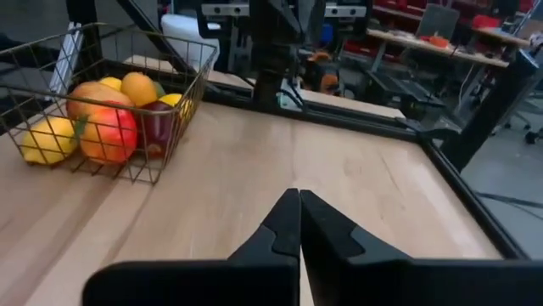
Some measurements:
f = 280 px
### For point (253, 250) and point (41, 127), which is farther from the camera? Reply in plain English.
It's point (41, 127).

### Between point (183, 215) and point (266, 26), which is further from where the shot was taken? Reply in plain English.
Point (183, 215) is further away.

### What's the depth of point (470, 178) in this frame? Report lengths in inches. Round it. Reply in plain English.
It's 92 in away.

